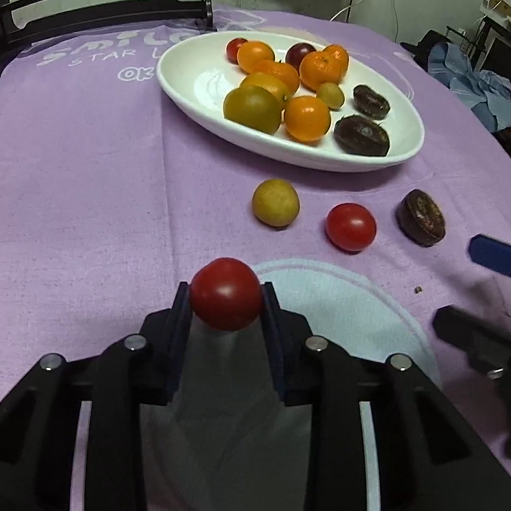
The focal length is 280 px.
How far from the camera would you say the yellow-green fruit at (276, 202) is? about 14.8 centimetres
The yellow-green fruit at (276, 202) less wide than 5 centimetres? yes
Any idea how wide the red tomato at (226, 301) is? about 2.8 centimetres
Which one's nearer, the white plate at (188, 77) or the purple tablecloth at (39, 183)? the purple tablecloth
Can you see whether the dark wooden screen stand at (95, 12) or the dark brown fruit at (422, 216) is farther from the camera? the dark wooden screen stand
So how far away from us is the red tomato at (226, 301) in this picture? about 10.2 centimetres
